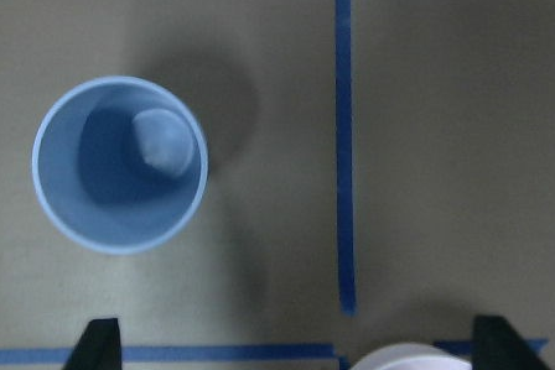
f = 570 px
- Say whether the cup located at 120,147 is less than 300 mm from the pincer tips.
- Yes.
